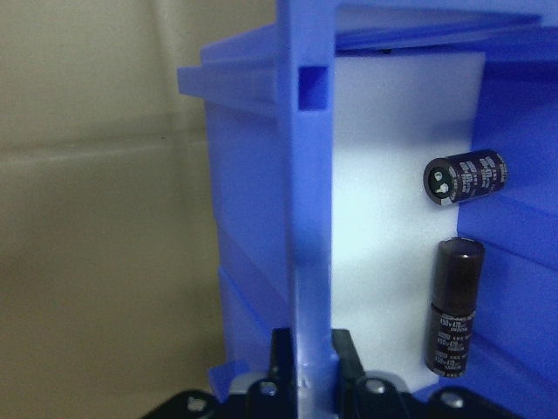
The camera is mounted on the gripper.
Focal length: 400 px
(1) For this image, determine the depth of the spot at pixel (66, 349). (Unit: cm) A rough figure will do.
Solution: About 31 centimeters.
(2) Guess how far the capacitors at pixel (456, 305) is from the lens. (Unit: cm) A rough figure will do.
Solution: About 25 centimeters.
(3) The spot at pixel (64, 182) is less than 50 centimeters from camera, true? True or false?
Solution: True.
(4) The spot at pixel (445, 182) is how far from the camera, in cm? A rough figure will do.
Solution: About 23 centimeters.
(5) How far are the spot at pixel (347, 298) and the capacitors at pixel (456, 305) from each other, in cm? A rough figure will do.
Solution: About 7 centimeters.
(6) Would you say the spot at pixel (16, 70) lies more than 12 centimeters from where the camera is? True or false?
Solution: True.
